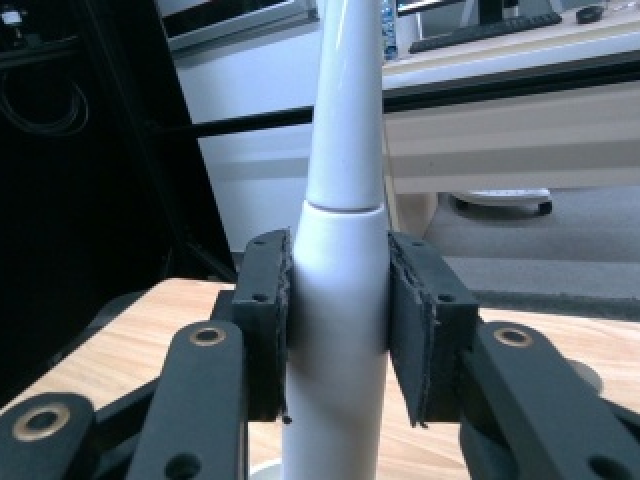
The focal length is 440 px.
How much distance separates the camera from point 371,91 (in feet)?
0.265

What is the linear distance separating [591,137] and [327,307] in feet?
4.197

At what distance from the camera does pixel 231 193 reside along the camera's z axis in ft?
5.461

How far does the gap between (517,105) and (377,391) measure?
1.238 meters

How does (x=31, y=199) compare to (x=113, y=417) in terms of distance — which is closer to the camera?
(x=113, y=417)

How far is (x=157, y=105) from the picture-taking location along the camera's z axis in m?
1.307

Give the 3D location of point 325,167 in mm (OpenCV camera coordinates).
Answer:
(1, -14, 85)

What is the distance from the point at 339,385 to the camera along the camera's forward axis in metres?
0.093

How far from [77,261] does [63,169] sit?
0.834 ft

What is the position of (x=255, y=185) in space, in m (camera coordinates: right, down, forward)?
(-0.243, -0.204, 1.606)

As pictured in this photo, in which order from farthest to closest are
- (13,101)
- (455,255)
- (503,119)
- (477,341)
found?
1. (455,255)
2. (503,119)
3. (13,101)
4. (477,341)

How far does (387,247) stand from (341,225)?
0.042ft

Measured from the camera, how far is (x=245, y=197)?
1.651 m

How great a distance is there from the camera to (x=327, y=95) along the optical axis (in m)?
0.081

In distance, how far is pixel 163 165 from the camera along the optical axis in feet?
4.403

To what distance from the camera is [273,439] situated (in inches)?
14.43

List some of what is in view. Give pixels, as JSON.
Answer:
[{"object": "desk", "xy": [555, 61]}]

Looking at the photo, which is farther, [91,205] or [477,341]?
[91,205]
